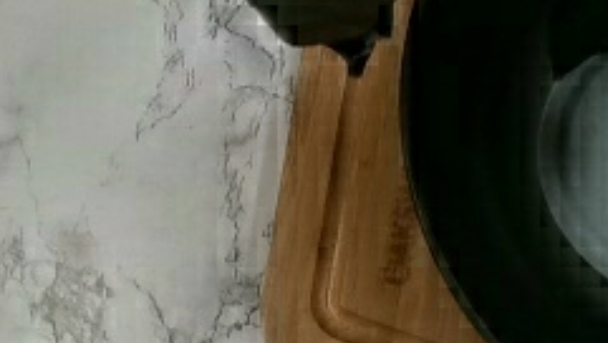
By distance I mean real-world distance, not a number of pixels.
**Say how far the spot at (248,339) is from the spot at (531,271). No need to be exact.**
Estimated: 10 cm.

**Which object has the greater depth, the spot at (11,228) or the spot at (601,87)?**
I'd go with the spot at (11,228).

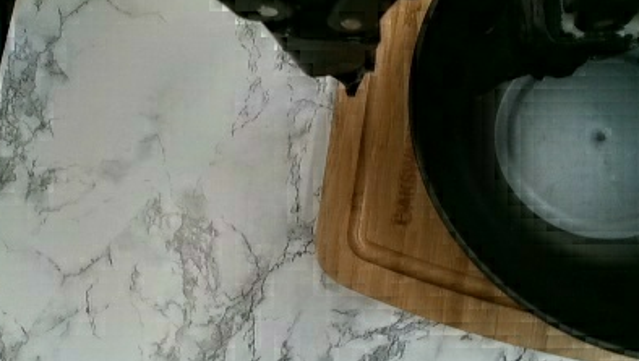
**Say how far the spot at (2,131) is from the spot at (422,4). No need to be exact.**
Estimated: 25 cm.

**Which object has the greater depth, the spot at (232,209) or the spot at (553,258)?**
I'd go with the spot at (232,209).

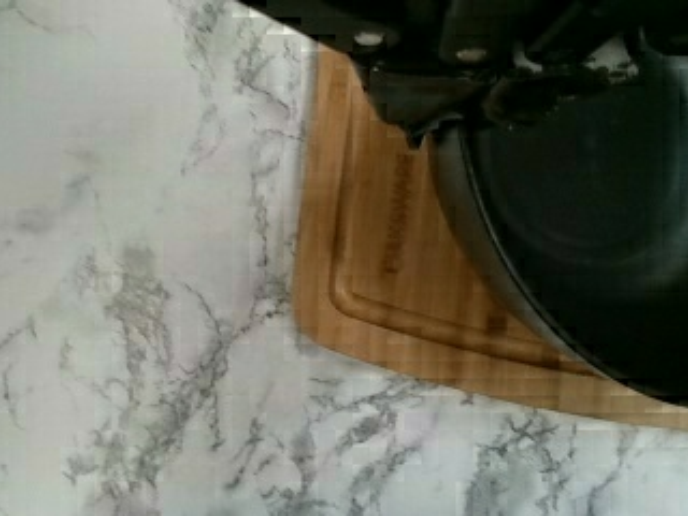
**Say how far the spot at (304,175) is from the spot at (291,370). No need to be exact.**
Estimated: 8 cm.

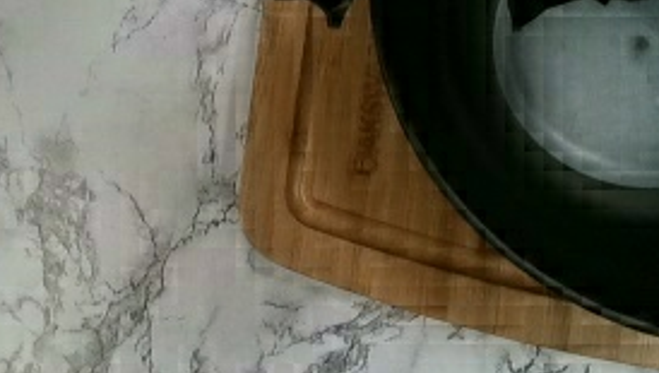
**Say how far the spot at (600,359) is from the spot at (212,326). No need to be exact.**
Estimated: 13 cm.

